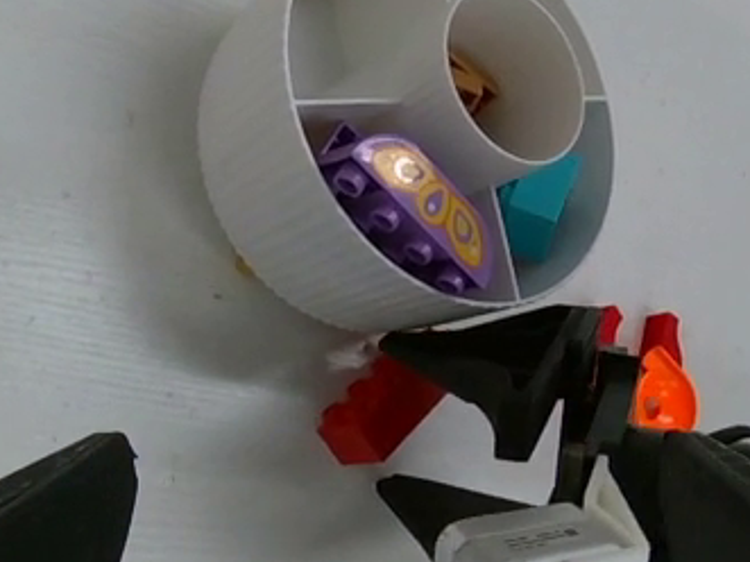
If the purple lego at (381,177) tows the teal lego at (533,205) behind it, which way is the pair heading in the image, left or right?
left
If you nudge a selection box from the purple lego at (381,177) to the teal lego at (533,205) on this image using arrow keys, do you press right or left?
right
